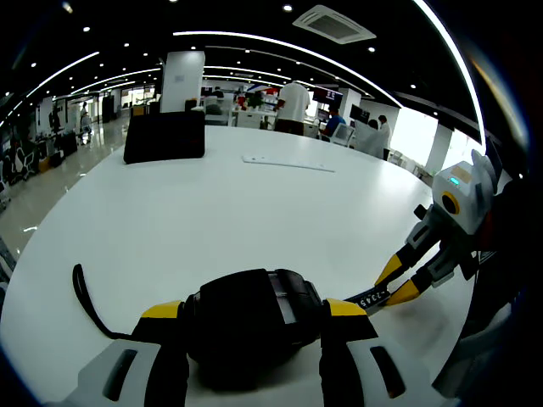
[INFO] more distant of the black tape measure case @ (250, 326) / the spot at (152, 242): spot at (152, 242)
